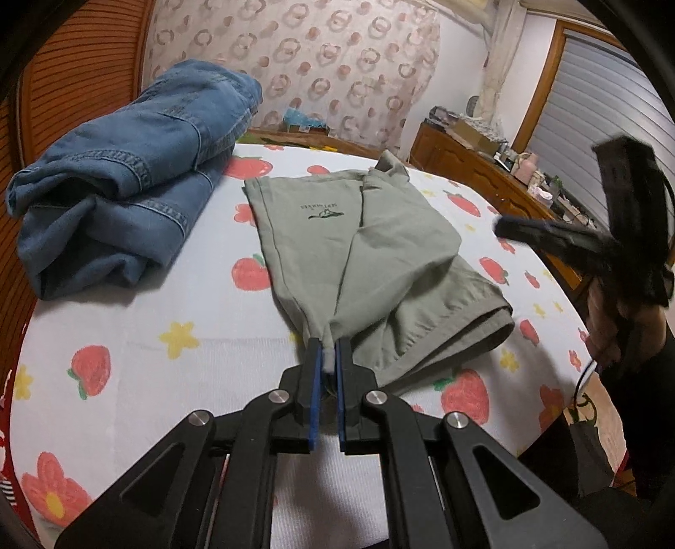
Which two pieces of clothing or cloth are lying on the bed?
Folded blue denim and a grey-green garment

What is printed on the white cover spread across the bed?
It is printed with red strawberries and red and yellow flowers.

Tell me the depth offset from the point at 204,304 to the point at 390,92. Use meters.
1.533

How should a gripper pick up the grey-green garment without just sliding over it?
Pinch a raised fold, then lift gently

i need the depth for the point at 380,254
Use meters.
0.208

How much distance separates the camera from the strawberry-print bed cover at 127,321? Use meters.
0.131

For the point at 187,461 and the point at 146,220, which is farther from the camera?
point at 146,220

